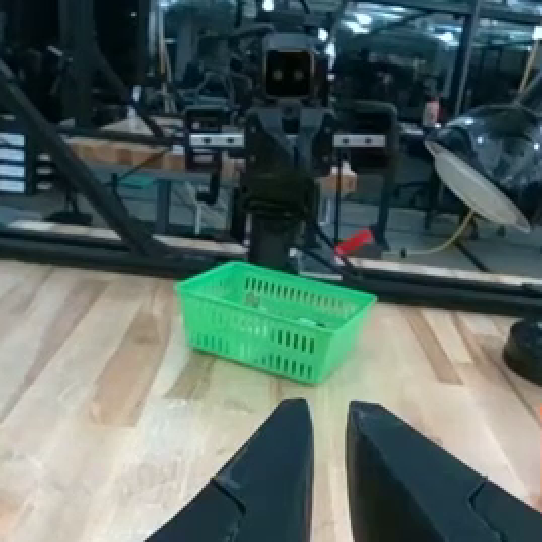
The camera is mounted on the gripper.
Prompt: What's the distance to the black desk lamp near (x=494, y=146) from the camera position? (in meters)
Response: Somewhere near 0.569 m.

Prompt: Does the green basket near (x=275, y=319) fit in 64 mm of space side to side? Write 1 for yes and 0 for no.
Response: 0

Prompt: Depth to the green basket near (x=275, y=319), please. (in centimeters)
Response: Looks like 52.1 cm.

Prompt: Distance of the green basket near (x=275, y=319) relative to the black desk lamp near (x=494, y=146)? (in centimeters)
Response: Just about 24.9 cm.

